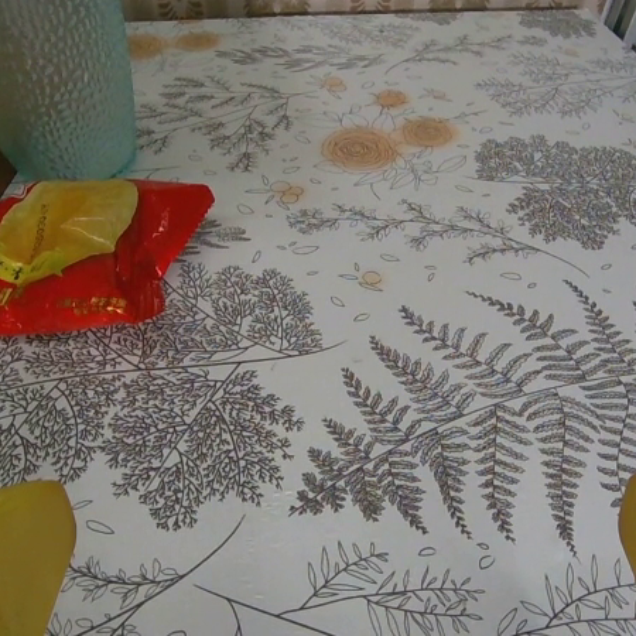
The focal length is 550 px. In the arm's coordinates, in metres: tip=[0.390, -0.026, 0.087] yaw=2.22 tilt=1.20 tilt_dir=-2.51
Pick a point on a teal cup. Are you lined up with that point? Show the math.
Teal cup: pixel (27, 64)
Going straight down, the gripper lands at: (338, 618)
Error right in the image: about -0.113 m
Error up in the image: about 0.161 m
Image right, in the arm's axes = (cos(yaw), sin(yaw)) = (cos(2.22), sin(2.22)) = (-0.605, 0.797)
Image up, in the arm's axes = (-sin(yaw), cos(yaw)) = (-0.797, -0.605)
Move = error right * image right + error up * image up = -0.113 * (-0.605, 0.797) + 0.161 * (-0.797, -0.605) = (-0.060, -0.187) m
Goal = tip + move = (0.390, -0.026) + (-0.060, -0.187) = (0.330, -0.213) m
Distance to move = sqrt((-0.060)^2 + (-0.187)^2) = 0.196 m
Lined up (within 0.02 m)? 0.196 >= 0.02, so no
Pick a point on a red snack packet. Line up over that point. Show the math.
Red snack packet: pixel (55, 255)
Going straight down, the gripper lands at: (338, 618)
Error right in the image: about -0.101 m
Error up in the image: about 0.108 m
Image right, in the arm's axes = (cos(yaw), sin(yaw)) = (cos(2.22), sin(2.22)) = (-0.605, 0.797)
Image up, in the arm's axes = (-sin(yaw), cos(yaw)) = (-0.797, -0.605)
Move = error right * image right + error up * image up = -0.101 * (-0.605, 0.797) + 0.108 * (-0.797, -0.605) = (-0.025, -0.146) m
Goal = tip + move = (0.390, -0.026) + (-0.025, -0.146) = (0.365, -0.172) m
Distance to move = sqrt((-0.025)^2 + (-0.146)^2) = 0.148 m
Already lined up (within 0.02 m)? 0.148 >= 0.02, so no
